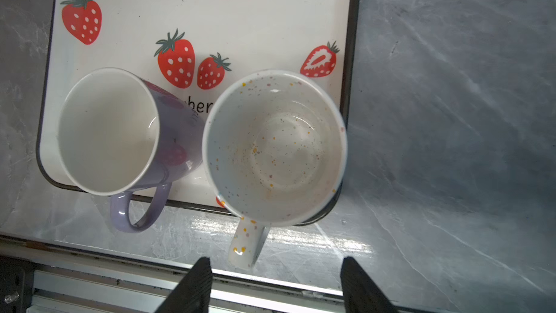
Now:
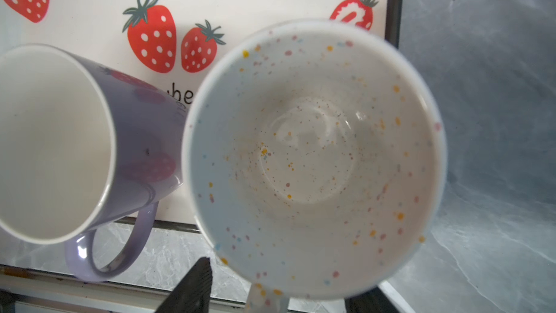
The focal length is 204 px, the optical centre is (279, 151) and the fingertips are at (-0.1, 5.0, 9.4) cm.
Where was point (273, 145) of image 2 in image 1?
[261, 146]
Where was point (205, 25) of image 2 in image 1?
[217, 56]
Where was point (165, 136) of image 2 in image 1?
[182, 133]
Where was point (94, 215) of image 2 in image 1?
[136, 180]
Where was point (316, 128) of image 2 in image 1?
[293, 135]
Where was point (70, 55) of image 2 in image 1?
[136, 76]
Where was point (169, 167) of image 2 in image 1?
[181, 156]
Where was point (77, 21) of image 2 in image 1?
[119, 46]
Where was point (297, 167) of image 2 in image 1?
[278, 163]
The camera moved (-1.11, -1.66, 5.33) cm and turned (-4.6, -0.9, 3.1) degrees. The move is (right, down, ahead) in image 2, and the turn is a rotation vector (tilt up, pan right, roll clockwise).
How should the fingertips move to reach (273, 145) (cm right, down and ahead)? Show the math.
Match in image 1: (261, 146)
Lens distortion: small
Corrected for the turn = (261, 146) rotated by (4.6, 0.9, -3.1) degrees = (263, 130)
Parallax in y = 130 - 145 = -15 px
Pixels from centre = 130 - 151 = -21 px
Depth = (focal length · move down - pixels from centre · move ahead) / parallax = (204 · (-1.66) - (-21) · 5.33) / (-15) = (-338.64 - (-111.93)) / (-15) = -226.71 / (-15) = 15.1 cm
Right of the camera = (x - centre x) · depth / focal length = (273 - 279) · 15.1 / 204 = -0.4 cm
Down from the camera = (y - centre y) · depth / focal length = (145 - 151) · 15.1 / 204 = -0.4 cm
Offset = (right, down, depth) - fingertips = (-0.4, -0.4, 15.1) - (-0.1, 5.0, 9.4) = (-0.3, -5.4, 5.7) cm
If I closed now, would that point be between the fingertips? no
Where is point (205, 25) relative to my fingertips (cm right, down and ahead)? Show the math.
Match in image 1: (217, 56)
Lens distortion: small, but non-square pixels can throw off triangulation
Depth by eye ≈ 16.9 cm
Right of the camera ≈ -6.1 cm
Down from the camera ≈ -9.8 cm
Offset = (right, down, depth) - fingertips = (-6.1, -9.8, 16.9) - (-0.1, 5.0, 9.4) = (-6.0, -14.8, 7.5) cm
If I closed now, would that point be between the fingertips? no
